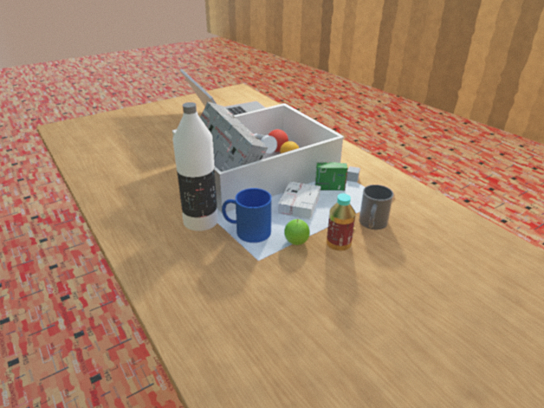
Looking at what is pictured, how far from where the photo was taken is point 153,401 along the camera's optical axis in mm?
1531

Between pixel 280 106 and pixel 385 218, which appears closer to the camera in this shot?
pixel 385 218

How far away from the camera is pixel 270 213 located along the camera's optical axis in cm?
105.1

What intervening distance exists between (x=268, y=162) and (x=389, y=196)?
1.055ft

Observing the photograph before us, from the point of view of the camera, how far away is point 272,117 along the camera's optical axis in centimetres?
147.5

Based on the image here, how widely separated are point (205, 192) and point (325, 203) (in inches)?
13.49

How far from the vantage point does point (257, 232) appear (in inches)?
41.21

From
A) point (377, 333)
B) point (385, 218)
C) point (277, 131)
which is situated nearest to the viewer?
point (377, 333)

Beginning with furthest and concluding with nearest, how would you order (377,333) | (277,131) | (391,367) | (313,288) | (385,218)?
(277,131) → (385,218) → (313,288) → (377,333) → (391,367)

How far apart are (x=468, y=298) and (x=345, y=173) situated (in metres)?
0.46

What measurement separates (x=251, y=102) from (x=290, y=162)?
0.66 metres

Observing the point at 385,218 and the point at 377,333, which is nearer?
the point at 377,333

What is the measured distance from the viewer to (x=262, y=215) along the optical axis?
40.29 inches

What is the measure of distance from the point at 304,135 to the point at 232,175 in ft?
1.32

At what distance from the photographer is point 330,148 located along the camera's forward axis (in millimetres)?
1271

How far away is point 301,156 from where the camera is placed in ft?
4.01

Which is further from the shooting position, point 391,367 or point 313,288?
point 313,288

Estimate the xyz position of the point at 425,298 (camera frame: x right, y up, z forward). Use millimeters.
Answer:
(318, -195, 920)

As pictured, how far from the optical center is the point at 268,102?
1.82 meters

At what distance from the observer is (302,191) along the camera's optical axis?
1196 mm

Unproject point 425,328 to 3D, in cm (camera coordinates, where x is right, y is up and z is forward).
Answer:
(29.6, -24.0, 85.4)

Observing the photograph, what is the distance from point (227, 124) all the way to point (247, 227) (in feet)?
1.02

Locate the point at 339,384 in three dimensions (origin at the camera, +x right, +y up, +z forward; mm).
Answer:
(114, -305, 753)
